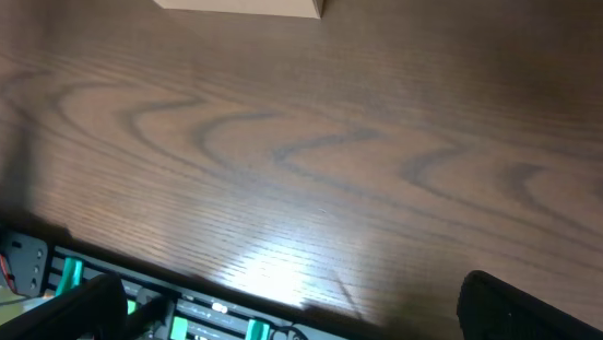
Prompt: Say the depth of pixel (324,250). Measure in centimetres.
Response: About 37.6 centimetres.

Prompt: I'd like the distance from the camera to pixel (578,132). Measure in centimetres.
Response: 33.7 centimetres or so.

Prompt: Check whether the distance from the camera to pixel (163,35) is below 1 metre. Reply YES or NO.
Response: YES.

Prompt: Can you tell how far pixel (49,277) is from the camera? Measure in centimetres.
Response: Somewhere near 40.9 centimetres.

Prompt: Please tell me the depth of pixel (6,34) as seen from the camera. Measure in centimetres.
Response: Close to 45.1 centimetres.

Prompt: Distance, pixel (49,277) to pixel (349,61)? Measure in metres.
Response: I get 0.427 metres.

